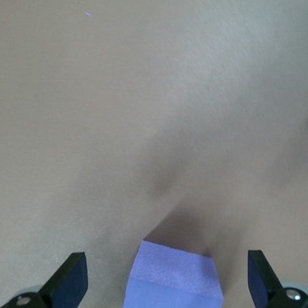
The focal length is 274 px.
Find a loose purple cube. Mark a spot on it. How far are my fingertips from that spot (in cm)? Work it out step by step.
Where the fingertips would meet: at (167, 256), depth ≈ 16.4 cm
Loose purple cube: at (171, 293), depth ≈ 16.8 cm
Ahead = object depth - fingertip depth = 16.8 - 16.4 = 0.4 cm
Right of the fingertips ≈ 0.2 cm
Down from the fingertips ≈ 2.5 cm
Straight-line distance = √(ahead² + right² + down²) = √(0.4² + 0.2² + 2.5²) = 2.5 cm
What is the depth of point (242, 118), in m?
0.218
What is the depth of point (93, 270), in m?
0.224
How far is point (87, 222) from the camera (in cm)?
22.1
